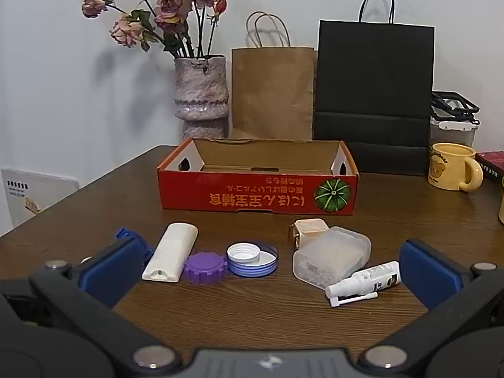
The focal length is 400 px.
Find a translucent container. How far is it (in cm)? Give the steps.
Position in the image: (340, 251)
Opposite edges: (297, 278), (365, 236)
Size in the image = √((365 - 297)² + (278 - 236)²) = 80 px
True size ≈ 9.9 cm
Distance = focal length · true size / size in the image = 400 · 9.9 / 80 = 49.5 cm
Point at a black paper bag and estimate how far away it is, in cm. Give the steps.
Position in the image: (375, 69)
Opposite edges: (316, 73), (432, 79)
Size in the image = √((432 - 316)² + (79 - 73)²) = 116 px
True size ≈ 25.2 cm
Distance = focal length · true size / size in the image = 400 · 25.2 / 116 = 86.9 cm
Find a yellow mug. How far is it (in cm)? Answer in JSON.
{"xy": [452, 162], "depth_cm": 72.9}
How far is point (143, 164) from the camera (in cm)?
88.6
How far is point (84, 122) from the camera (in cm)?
113.9
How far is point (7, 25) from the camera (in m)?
1.127
